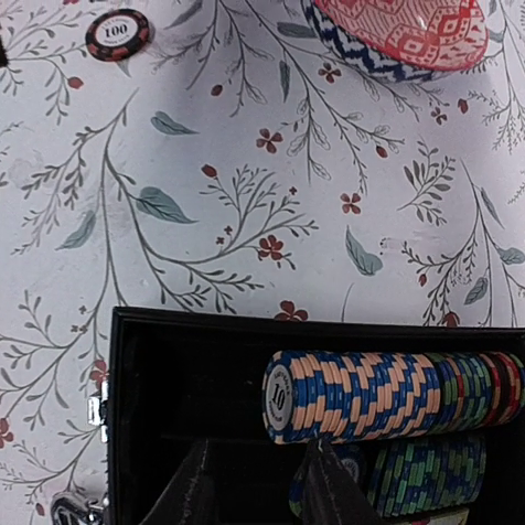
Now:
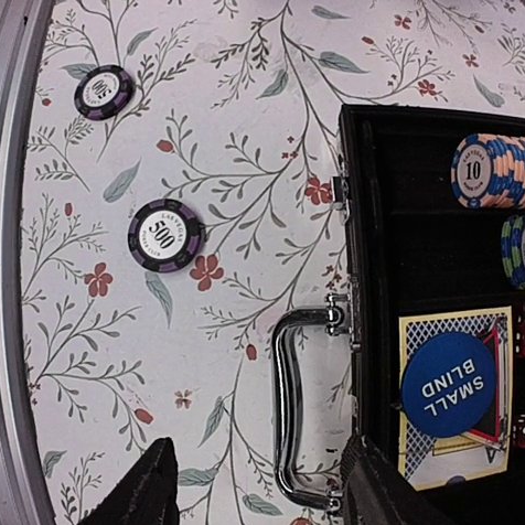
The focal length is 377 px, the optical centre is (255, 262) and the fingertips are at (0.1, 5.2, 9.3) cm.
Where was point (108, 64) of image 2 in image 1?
out of view
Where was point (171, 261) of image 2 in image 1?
out of view
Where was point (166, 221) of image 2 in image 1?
out of view
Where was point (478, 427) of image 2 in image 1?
out of view
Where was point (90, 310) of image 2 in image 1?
out of view
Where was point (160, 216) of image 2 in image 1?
out of view
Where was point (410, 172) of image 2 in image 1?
[210, 373]
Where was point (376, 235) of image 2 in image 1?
[122, 477]
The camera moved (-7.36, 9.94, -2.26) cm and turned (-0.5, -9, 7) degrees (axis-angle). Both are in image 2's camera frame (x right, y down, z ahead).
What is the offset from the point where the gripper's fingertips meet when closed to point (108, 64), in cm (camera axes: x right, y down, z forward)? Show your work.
Same point in image 1: out of view, so can't triangulate
Depth by eye ≈ 21.2 cm
Right of the camera ≈ -9.7 cm
Down from the camera ≈ -13.1 cm
From the fingertips = (right, down, depth) - fingertips = (-9.7, -13.1, 21.2) - (0.1, 5.2, 9.3) = (-9.8, -18.3, 11.9) cm
If I closed now, would that point be between the fingertips? no
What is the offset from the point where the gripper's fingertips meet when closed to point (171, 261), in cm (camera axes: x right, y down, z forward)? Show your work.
Same point in image 1: out of view, so can't triangulate
Depth by eye ≈ 19.2 cm
Right of the camera = (x - centre x) * depth / focal length = (171 - 255) * 19.2 / 377 = -4.3 cm
Down from the camera = (y - centre y) * depth / focal length = (261 - 262) * 19.2 / 377 = -0.1 cm
From the fingertips = (right, down, depth) - fingertips = (-4.3, -0.1, 19.2) - (0.1, 5.2, 9.3) = (-4.4, -5.3, 9.9) cm
If I closed now, would that point be between the fingertips? no
